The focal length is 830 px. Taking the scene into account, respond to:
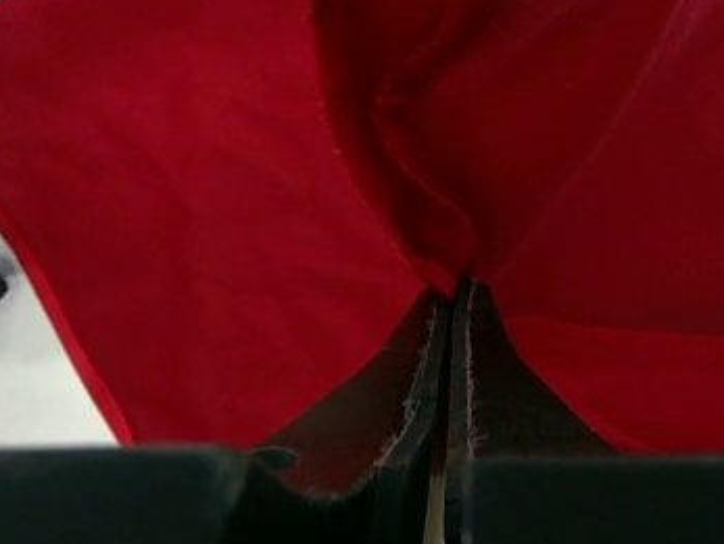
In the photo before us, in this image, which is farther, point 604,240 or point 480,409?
point 604,240

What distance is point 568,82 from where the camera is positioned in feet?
0.487

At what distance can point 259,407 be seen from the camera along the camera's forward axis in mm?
360

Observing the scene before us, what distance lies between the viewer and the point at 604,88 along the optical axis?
0.154m

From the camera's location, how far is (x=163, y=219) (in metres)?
0.337

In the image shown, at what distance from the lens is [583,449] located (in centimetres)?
7.7

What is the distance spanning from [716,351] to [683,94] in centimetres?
9.0

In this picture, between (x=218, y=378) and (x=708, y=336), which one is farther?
(x=218, y=378)

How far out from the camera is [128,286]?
0.357m

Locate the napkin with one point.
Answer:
[608,109]

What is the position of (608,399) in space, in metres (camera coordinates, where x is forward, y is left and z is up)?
(0.268, -0.081, -0.042)

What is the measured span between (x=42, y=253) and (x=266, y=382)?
0.106 m

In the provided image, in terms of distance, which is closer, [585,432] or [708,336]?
[585,432]

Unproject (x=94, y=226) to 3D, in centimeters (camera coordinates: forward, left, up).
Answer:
(34.5, 10.5, 1.9)

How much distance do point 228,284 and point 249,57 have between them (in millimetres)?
96

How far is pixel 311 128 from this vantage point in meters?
0.291

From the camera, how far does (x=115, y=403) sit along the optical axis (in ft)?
1.284

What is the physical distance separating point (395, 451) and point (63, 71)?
0.907 ft
